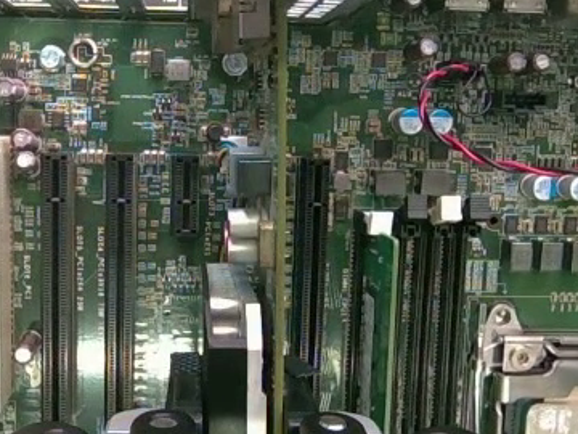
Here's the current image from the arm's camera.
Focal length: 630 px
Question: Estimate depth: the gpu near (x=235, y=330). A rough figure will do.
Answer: 13 centimetres

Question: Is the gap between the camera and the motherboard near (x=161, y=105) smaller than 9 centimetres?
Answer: no

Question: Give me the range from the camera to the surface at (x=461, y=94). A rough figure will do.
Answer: 21 centimetres

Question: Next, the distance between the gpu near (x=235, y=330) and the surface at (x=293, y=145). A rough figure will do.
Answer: 9 centimetres

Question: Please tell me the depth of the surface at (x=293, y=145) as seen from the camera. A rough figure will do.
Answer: 21 centimetres

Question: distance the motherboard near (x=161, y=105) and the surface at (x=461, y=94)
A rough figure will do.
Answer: 10 centimetres

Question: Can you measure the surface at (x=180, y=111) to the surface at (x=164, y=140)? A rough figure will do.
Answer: 1 centimetre

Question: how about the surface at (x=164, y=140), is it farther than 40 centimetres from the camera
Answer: no

